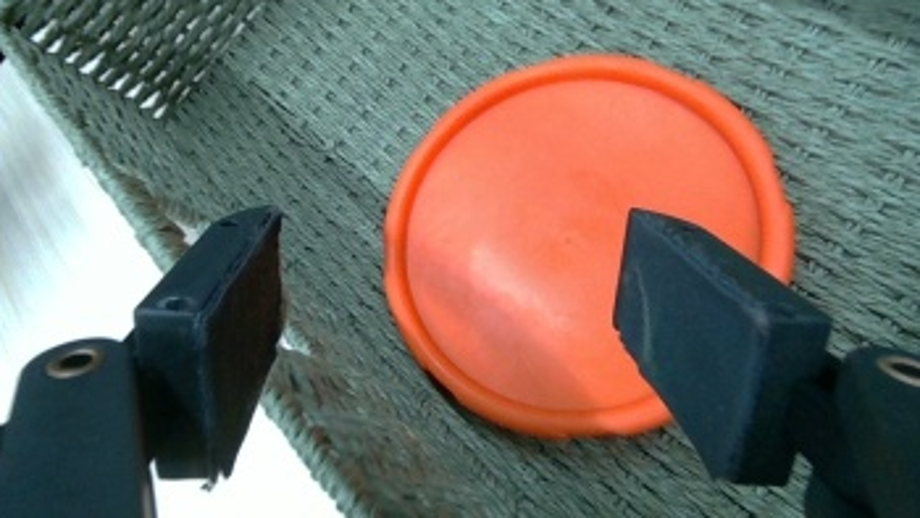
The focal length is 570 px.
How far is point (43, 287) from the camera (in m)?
0.370
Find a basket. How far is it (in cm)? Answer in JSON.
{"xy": [245, 64], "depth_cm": 35.1}
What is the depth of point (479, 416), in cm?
22.6
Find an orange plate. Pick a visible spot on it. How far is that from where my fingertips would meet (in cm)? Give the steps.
Where the fingertips would meet: at (438, 235), depth ≈ 11.2 cm
Orange plate: at (590, 135), depth ≈ 23.5 cm
Forward = object depth - fingertip depth = 23.5 - 11.2 = 12.3 cm
Right of the fingertips ≈ 7.2 cm
Down from the fingertips ≈ -3.4 cm
Straight-line distance = √(forward² + right² + down²) = √(12.3² + 7.2² + (-3.4)²) = 14.7 cm
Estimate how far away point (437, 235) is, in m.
0.244
